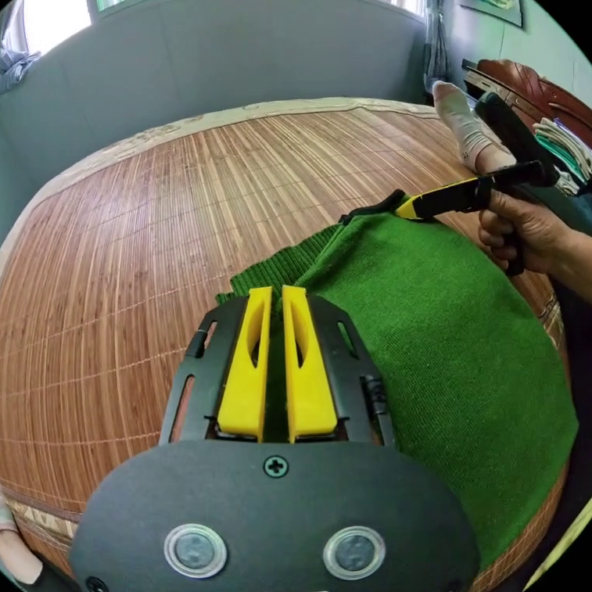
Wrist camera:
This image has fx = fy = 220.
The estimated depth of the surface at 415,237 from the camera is 211 millimeters.
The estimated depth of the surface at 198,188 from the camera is 298 millimeters.
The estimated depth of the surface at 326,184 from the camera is 308 millimeters.
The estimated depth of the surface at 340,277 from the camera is 191 millimeters.
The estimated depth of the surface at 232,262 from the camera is 231 millimeters.
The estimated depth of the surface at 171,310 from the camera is 199 millimeters.
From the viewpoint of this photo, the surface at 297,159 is 344 millimeters away.
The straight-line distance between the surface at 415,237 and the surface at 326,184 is 165 millimeters.
